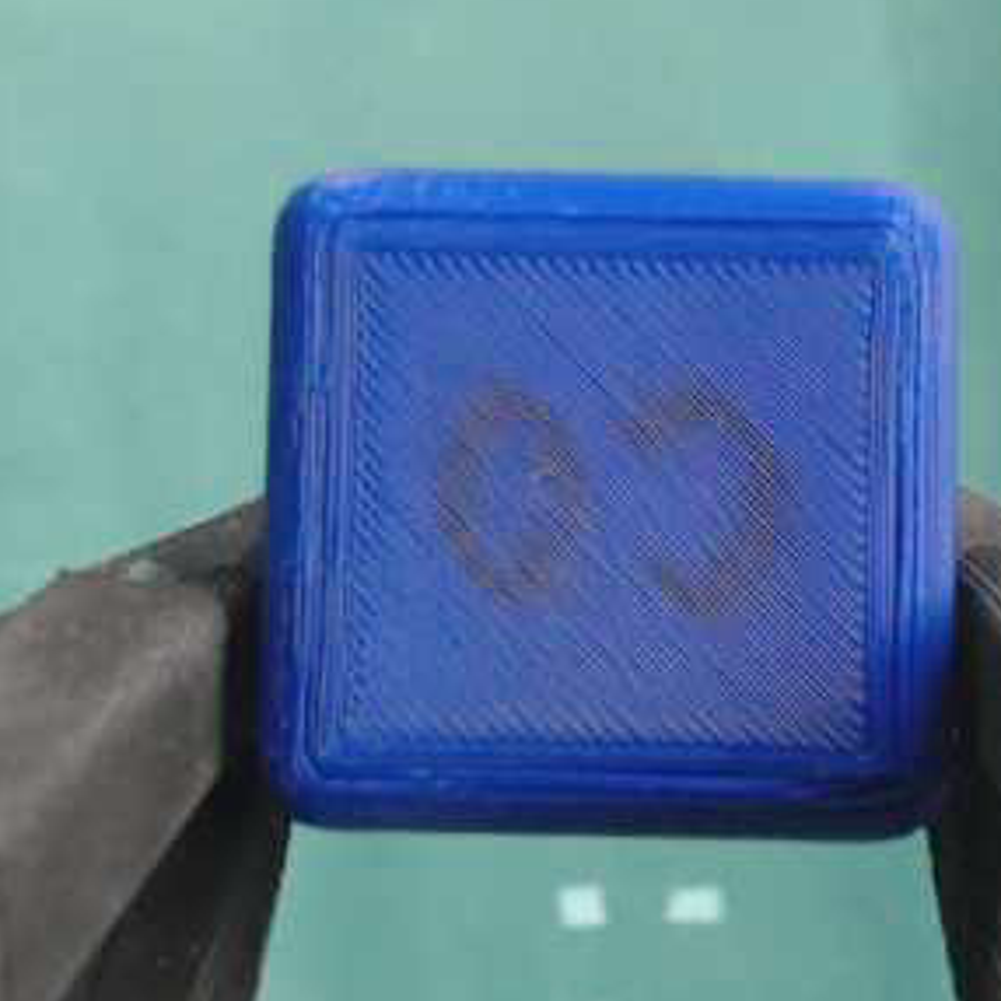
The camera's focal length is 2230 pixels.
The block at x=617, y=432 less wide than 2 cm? No.
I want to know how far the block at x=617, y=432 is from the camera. Approx. 14 cm.
